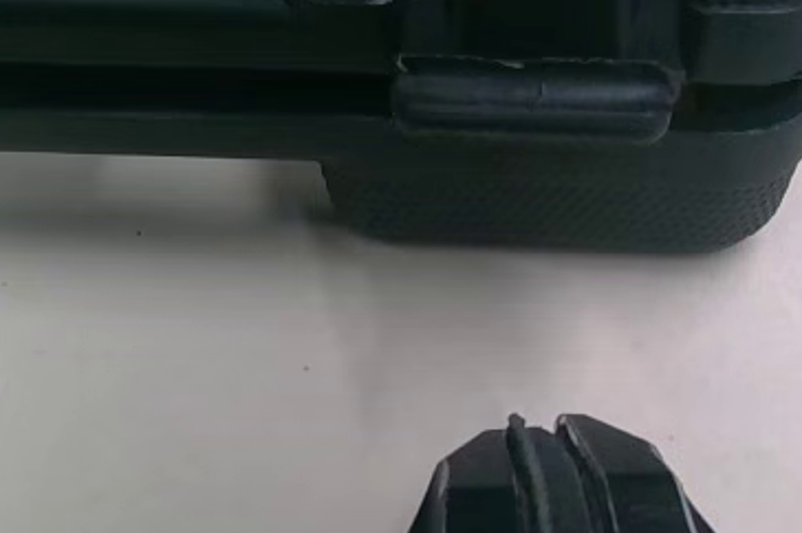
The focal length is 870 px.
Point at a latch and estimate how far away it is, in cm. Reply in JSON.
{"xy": [534, 91], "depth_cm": 8.5}
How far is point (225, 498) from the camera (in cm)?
10.9
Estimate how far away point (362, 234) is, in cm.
12.9
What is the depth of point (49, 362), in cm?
12.1
